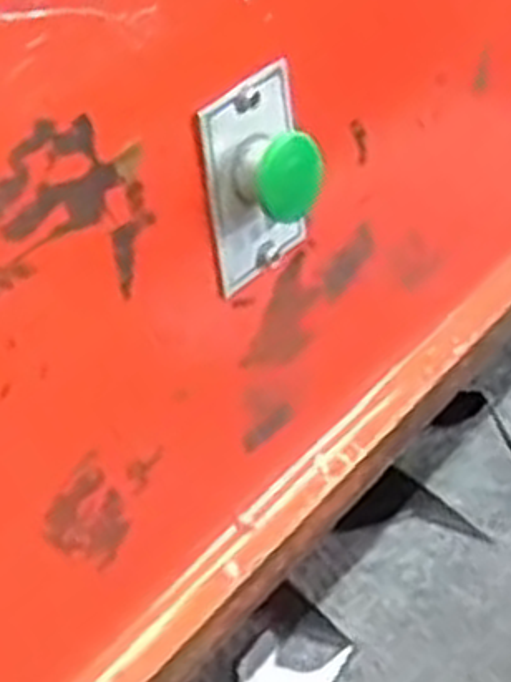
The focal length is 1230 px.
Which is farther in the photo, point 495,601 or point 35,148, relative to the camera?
point 495,601

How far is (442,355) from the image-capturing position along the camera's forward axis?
27.79 inches

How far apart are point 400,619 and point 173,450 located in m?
0.171

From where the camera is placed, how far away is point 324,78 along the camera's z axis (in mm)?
567

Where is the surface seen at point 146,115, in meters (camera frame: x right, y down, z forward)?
(-0.041, -0.087, 0.474)

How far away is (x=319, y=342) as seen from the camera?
0.608 metres

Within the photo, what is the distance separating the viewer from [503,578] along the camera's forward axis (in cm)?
65.5

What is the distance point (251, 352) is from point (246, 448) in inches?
2.02

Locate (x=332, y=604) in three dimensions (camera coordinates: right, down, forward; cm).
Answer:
(4.1, 13.7, 65.2)

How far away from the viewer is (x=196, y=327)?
544mm

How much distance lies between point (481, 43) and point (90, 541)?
0.350 metres

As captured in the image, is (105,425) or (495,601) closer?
(105,425)

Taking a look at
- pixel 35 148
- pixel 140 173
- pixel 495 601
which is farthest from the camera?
pixel 495 601

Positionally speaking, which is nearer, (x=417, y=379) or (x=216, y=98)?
(x=216, y=98)

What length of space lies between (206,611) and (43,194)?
0.220m

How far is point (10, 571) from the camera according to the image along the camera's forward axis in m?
0.492

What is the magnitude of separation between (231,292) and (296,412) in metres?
0.088

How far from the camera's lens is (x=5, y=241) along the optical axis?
1.433 feet

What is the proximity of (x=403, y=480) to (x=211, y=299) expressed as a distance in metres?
0.224

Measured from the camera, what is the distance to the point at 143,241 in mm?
493

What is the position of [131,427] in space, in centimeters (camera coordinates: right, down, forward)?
(-5.1, 3.6, 52.4)

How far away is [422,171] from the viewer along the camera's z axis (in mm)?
650

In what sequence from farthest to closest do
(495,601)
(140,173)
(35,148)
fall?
(495,601) → (140,173) → (35,148)
